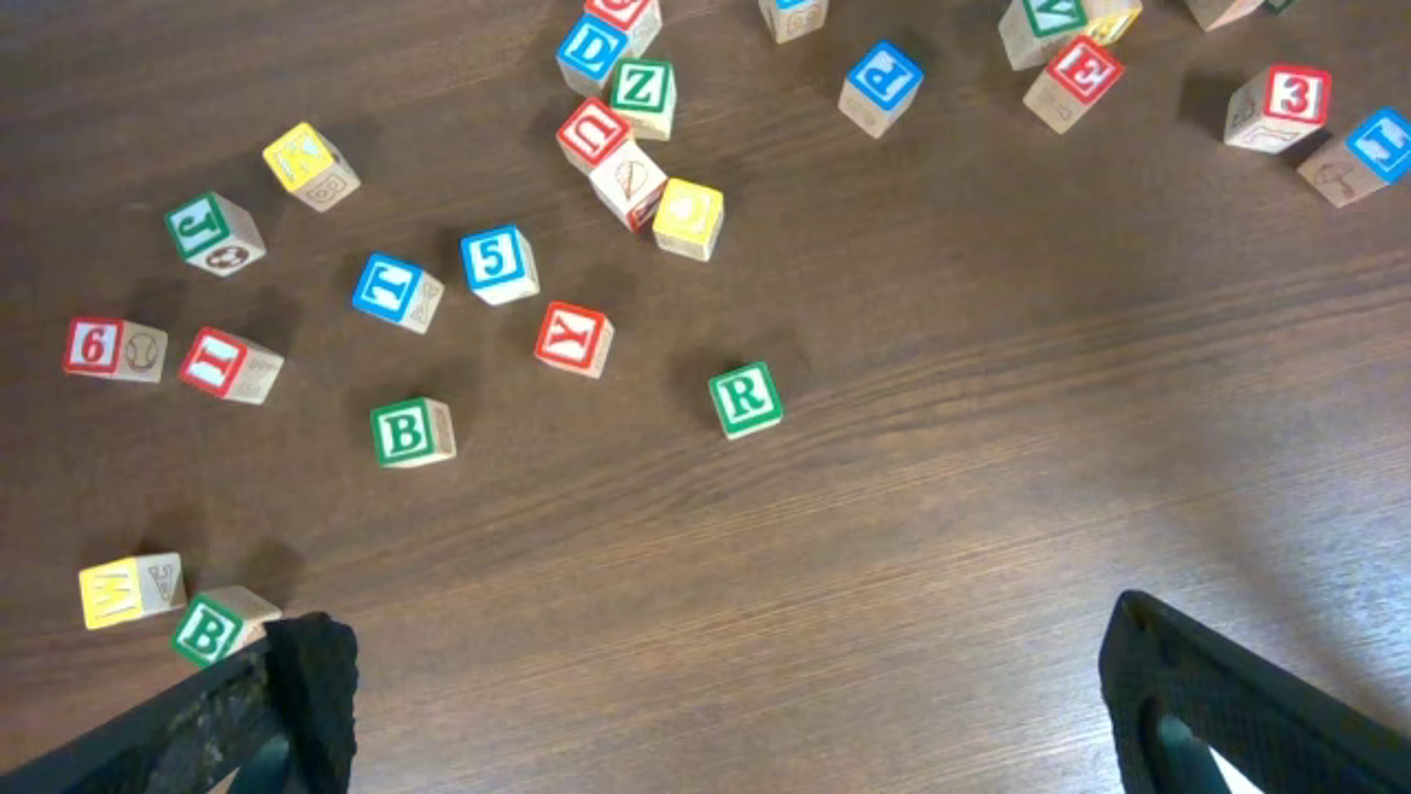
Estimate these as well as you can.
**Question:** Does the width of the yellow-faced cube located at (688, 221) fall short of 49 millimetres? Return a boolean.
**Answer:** True

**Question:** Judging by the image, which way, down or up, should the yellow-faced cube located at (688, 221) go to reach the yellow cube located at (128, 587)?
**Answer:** Down.

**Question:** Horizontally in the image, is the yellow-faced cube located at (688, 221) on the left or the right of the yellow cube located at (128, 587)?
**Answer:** Right.

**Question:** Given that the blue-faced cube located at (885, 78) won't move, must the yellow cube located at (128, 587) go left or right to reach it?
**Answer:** Right.

